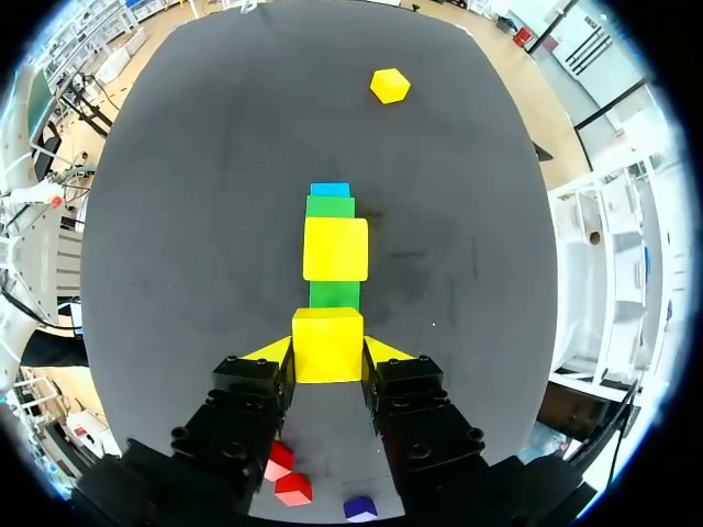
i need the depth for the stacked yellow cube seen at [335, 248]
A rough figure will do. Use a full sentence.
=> The camera's distance to the stacked yellow cube seen at [335, 248] comes out to 4 inches.
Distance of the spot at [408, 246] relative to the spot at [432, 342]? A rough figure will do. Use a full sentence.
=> In the real scene, the spot at [432, 342] and the spot at [408, 246] are separated by 4 inches, point to point.
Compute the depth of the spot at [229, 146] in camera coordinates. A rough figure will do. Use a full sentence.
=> Relative to the camera, the spot at [229, 146] sits at a depth of 8 inches.
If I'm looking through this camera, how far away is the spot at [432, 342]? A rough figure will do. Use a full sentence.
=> The depth of the spot at [432, 342] is 8 inches.
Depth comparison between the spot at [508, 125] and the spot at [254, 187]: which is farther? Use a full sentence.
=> Between the spot at [508, 125] and the spot at [254, 187], the more distant from the lens is the spot at [508, 125].
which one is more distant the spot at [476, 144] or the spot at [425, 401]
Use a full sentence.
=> Between the spot at [476, 144] and the spot at [425, 401], the object deeper in the scene is the spot at [476, 144].
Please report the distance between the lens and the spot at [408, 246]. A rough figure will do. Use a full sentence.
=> The camera's distance to the spot at [408, 246] comes out to 8 inches.
